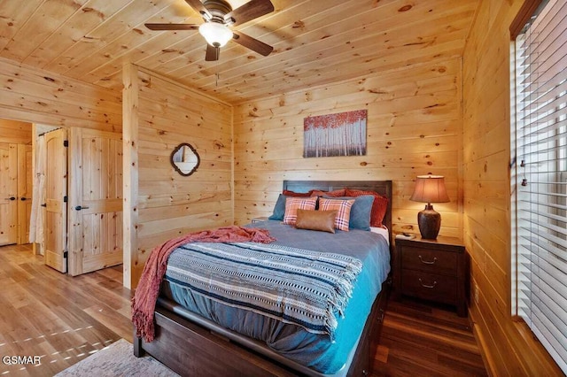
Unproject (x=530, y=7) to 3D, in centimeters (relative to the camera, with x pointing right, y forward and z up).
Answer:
(109, 111, 80)

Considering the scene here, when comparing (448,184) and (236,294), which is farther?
(448,184)

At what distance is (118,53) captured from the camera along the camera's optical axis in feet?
8.66

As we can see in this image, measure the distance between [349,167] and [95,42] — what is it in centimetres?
306

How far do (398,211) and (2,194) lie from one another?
6904 mm

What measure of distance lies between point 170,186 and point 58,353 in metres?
1.91

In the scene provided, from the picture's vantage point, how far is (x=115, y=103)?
3783mm

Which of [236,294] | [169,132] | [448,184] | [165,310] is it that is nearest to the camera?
[236,294]

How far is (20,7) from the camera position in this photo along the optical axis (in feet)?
6.41

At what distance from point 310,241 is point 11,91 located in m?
3.71

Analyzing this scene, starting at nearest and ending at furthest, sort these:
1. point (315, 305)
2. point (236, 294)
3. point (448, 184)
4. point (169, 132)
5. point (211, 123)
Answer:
point (315, 305) < point (236, 294) < point (448, 184) < point (169, 132) < point (211, 123)

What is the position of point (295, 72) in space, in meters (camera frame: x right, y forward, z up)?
(0.15, 3.06, 1.42)

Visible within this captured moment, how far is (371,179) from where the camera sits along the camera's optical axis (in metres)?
3.16

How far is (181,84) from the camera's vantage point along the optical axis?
3.40 m

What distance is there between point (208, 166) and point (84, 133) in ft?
5.52

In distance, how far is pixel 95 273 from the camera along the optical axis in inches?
135

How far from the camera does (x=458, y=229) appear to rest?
272cm

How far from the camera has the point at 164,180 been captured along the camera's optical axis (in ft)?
10.5

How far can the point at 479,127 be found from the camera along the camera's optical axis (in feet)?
6.46

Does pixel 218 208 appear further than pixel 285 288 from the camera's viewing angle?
Yes

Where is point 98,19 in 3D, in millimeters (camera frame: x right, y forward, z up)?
(-1540, 2088, 1414)

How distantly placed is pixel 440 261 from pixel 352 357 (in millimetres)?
1599

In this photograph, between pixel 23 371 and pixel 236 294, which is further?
pixel 23 371
